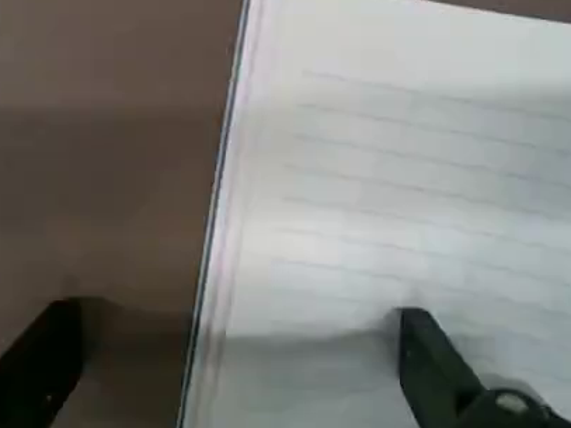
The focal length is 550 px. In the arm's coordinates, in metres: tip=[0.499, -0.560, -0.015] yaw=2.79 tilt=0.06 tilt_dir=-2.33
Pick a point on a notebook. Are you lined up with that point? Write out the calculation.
Notebook: at (505, 174)
Spot straight below the gripper: (244, 310)
Gap right in the image: about 0.065 m
Gap up in the image: about 0.042 m
Image right, in the arm's axes = (cos(yaw), sin(yaw)) = (cos(2.79), sin(2.79)) = (-0.939, 0.344)
Image up, in the arm's axes = (-sin(yaw), cos(yaw)) = (-0.344, -0.939)
Move = gap right * image right + gap up * image up = 0.065 * (-0.939, 0.344) + 0.042 * (-0.344, -0.939) = (-0.075, -0.017) m
Target = tip + move = (0.499, -0.560) + (-0.075, -0.017) = (0.424, -0.577) m
Distance to move = sqrt((-0.075)^2 + (-0.017)^2) = 0.077 m
Lined up (within 0.02 m)? 0.077 >= 0.02, so no
